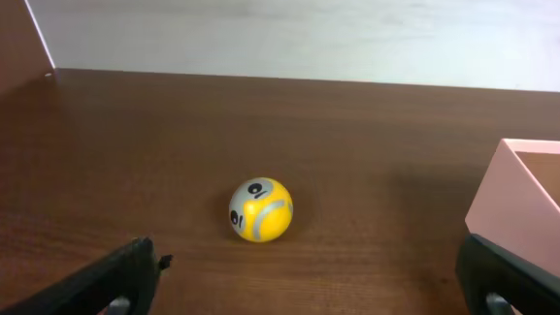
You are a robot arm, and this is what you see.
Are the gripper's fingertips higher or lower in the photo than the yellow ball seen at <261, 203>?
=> In the photo, the gripper's fingertips appear lower than the yellow ball seen at <261, 203>.
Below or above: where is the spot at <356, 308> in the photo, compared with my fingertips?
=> The spot at <356, 308> appears below the fingertips in the photo.
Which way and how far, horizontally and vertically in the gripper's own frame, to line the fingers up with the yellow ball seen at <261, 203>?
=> Go 4.3 cm left and 9.7 cm down.
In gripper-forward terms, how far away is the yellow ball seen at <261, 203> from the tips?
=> About 15.2 cm.
